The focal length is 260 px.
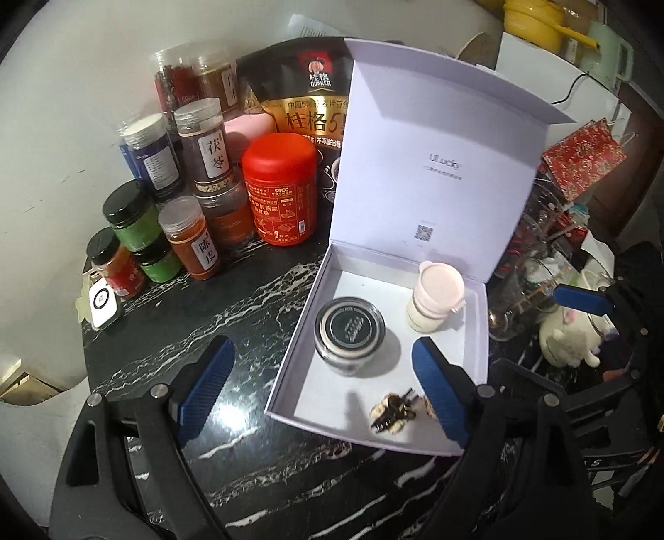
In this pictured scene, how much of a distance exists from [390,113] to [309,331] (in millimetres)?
281

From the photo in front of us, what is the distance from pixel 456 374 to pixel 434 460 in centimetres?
26.2

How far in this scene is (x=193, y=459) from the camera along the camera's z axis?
0.219m

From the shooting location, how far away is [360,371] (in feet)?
0.985

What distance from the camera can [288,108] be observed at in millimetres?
331

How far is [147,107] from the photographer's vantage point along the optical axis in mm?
265

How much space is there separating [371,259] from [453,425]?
28.9 centimetres

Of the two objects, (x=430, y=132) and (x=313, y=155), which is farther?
(x=313, y=155)

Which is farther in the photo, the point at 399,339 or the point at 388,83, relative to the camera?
the point at 399,339

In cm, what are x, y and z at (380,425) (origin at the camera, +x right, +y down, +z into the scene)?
(6.1, 17.0, 23.3)

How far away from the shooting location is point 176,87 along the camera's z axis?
0.255 meters

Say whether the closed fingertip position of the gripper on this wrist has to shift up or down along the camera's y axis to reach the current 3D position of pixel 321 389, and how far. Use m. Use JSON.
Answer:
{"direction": "down", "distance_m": 0.113}

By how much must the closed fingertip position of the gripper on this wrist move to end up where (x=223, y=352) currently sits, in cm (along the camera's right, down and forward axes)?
(-4.4, 0.2, -3.0)

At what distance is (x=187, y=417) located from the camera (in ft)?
0.212

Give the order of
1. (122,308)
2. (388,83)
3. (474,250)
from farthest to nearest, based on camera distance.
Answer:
(122,308)
(474,250)
(388,83)

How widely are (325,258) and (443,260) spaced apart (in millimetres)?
156

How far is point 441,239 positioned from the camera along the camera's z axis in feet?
0.942

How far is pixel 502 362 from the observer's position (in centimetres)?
29.8

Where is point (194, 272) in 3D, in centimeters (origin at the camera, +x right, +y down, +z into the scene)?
(-20.2, 0.7, 36.0)

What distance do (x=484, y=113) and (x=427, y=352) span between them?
0.248 meters

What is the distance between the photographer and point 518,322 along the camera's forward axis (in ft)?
0.920

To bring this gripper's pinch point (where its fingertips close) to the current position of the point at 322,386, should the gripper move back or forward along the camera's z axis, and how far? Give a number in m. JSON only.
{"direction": "forward", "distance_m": 0.158}

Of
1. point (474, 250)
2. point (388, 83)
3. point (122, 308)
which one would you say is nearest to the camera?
point (388, 83)

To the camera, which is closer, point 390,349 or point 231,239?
point 390,349

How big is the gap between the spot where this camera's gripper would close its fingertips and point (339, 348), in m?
0.101

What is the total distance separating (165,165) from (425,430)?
0.486m

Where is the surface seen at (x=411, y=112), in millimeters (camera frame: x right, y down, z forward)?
(92, -163, 222)
